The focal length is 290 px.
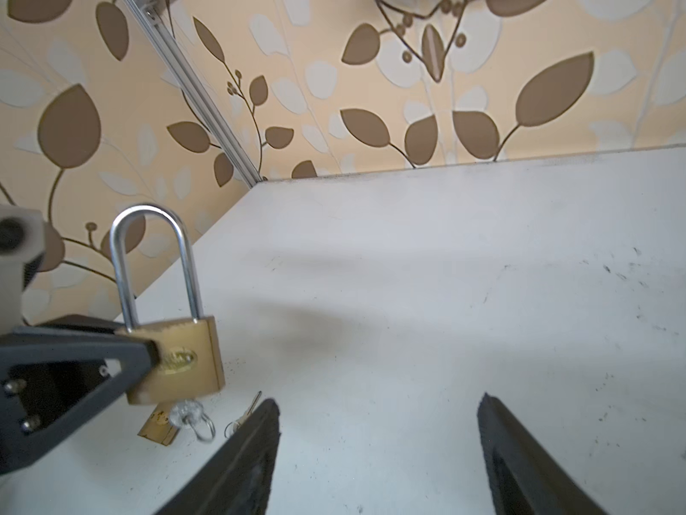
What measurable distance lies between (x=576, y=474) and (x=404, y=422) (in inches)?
5.12

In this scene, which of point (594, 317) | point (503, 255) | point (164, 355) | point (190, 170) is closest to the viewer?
point (164, 355)

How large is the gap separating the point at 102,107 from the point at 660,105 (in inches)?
37.95

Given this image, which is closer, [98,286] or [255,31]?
[255,31]

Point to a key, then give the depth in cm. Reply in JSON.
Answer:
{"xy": [186, 412], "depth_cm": 20.3}

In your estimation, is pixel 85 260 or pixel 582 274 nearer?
pixel 582 274

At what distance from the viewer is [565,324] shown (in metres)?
0.250

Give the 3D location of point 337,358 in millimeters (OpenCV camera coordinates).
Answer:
(-3, 109, 340)

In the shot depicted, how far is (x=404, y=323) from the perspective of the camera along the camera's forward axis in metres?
0.329

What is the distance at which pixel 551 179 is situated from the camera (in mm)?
381

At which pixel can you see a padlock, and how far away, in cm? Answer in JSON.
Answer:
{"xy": [182, 357], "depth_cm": 19.2}

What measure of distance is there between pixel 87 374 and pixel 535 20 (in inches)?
22.57

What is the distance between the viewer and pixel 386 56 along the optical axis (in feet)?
1.560

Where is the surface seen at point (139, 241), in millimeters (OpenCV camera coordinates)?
(-452, -34, 716)

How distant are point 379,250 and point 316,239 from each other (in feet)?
0.459

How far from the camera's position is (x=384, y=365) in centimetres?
30.7

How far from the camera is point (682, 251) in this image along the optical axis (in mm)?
242

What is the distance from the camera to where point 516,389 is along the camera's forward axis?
9.26 inches

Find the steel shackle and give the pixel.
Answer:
(146, 209)

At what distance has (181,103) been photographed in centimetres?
75.6
